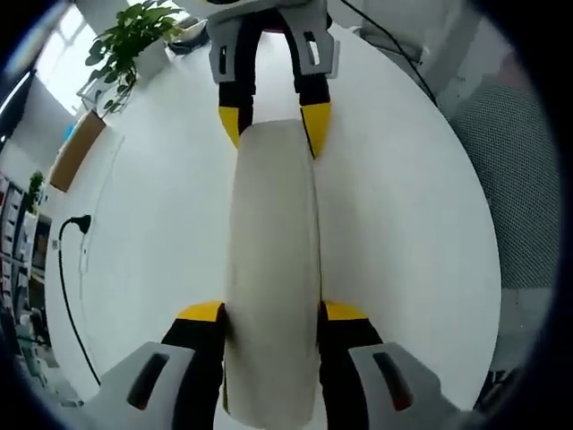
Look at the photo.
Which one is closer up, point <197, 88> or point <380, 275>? point <380, 275>
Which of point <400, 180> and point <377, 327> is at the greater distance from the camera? point <400, 180>
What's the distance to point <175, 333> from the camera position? approximately 2.6 inches
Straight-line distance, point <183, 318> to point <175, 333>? approximately 0.5 inches
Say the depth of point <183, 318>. approximately 3.1 inches
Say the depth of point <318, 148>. approximately 5.4 inches
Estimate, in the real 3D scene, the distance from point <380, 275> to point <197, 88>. approximately 15.5 inches
